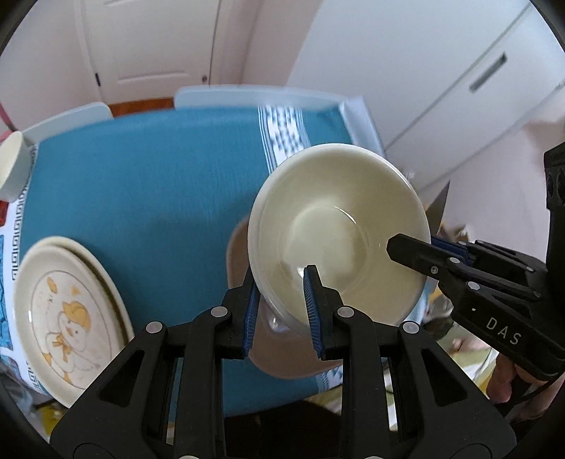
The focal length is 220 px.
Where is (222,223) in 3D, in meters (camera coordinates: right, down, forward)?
(-0.064, -0.006, 0.238)

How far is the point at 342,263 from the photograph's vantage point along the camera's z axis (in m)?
0.154

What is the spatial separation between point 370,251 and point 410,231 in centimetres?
3.4

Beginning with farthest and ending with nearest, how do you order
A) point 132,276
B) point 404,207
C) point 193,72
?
1. point 193,72
2. point 132,276
3. point 404,207

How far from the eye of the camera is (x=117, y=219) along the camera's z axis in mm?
199

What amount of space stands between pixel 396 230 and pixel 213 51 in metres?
1.204

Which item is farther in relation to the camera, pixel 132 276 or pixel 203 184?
pixel 203 184

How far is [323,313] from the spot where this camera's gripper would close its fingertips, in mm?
53

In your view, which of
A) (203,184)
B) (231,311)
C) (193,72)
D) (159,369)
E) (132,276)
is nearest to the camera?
(159,369)

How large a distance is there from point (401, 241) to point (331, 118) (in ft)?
0.904

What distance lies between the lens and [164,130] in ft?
0.828

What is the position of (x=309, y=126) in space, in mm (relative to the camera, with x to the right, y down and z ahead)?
(48, -164, 320)

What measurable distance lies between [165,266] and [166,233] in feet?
0.119

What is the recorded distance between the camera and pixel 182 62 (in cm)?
80.8

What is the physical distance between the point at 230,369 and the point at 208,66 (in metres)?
1.275

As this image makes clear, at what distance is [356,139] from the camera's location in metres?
0.303

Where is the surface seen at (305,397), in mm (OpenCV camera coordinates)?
(29, 191, 190)

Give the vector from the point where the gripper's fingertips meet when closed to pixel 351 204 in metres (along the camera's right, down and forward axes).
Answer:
(0.054, -0.053, 0.027)

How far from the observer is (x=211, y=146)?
268mm

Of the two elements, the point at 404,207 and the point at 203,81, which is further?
the point at 203,81

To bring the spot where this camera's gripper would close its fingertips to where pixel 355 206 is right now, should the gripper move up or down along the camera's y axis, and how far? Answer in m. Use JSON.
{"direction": "up", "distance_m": 0.051}

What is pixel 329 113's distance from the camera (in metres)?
0.328

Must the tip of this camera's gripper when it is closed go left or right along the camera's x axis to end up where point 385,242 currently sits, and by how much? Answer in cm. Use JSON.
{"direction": "right", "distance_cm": 7.8}

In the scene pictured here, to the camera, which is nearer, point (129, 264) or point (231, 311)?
point (231, 311)

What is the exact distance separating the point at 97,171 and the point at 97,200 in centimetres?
4.7

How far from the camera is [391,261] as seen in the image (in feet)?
0.463

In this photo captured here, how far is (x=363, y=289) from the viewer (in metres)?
0.146
